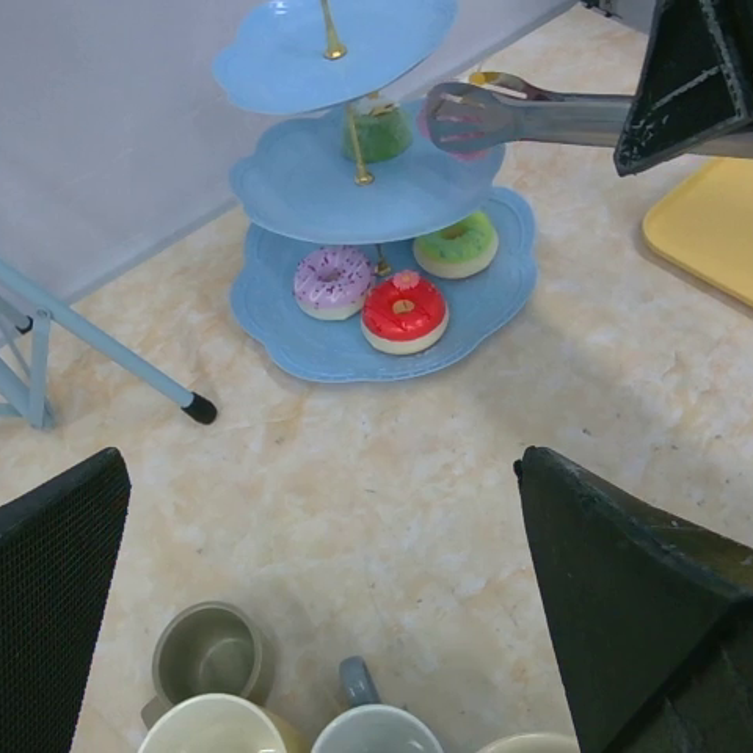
### Which way do you shift the gripper sideways to narrow the gap between it and the small grey mug seen at (212, 650)?
left

### Based on this photo, does the yellow mug seen at (217, 722) appear right of the end effector? True or false?
false

### Would the gripper's fingertips be past the small grey mug seen at (212, 650) after a 9 cm push forward? True or false?
true

